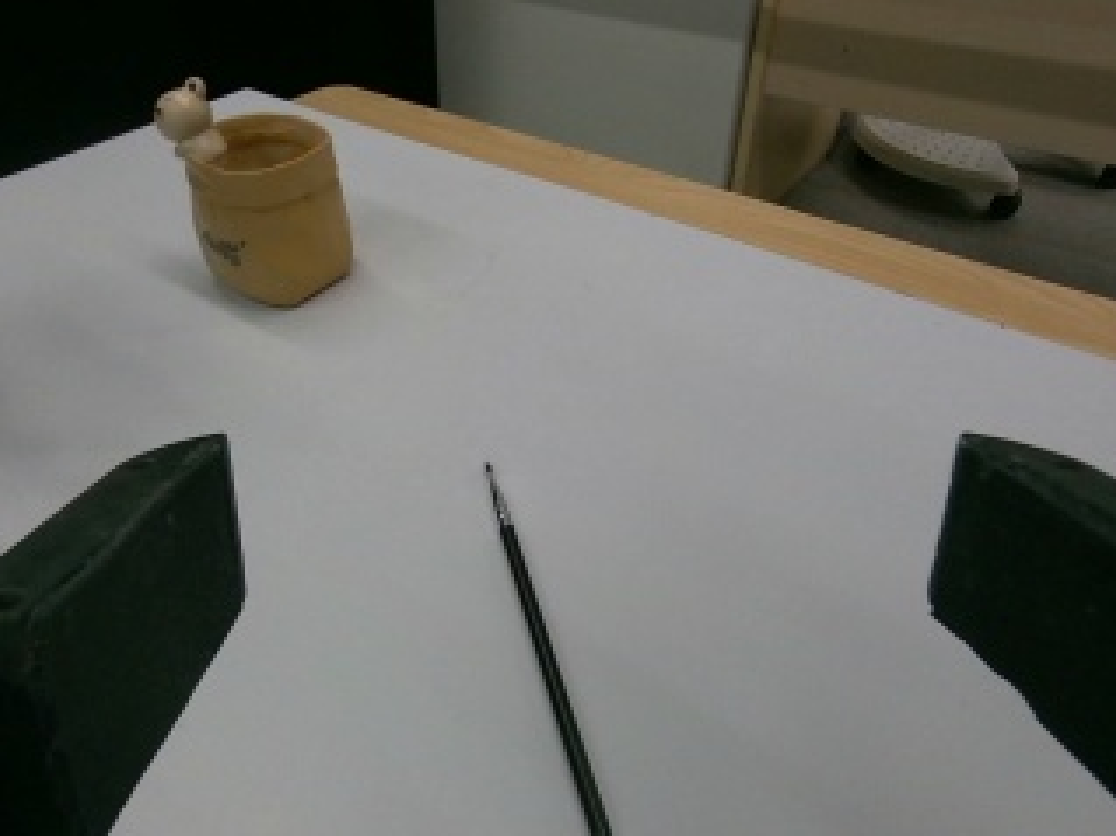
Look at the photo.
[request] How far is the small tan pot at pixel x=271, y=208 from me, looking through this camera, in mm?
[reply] about 370 millimetres
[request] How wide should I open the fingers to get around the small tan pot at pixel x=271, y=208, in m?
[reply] about 0.076 metres
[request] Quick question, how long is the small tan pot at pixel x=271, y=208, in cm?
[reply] about 10.9 centimetres
